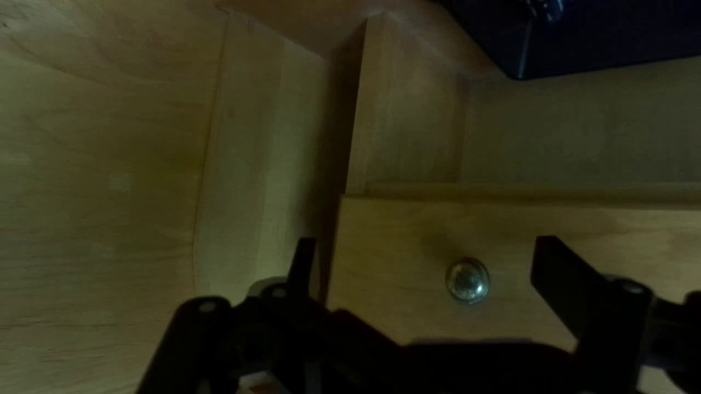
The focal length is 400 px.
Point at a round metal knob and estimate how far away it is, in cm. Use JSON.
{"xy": [467, 280], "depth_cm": 18.2}
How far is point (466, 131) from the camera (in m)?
0.379
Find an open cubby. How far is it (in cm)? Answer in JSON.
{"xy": [574, 131], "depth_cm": 32.0}
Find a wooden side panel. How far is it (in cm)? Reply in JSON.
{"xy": [109, 219], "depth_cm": 26.6}
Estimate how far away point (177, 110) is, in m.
0.295
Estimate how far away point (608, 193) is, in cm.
17.7
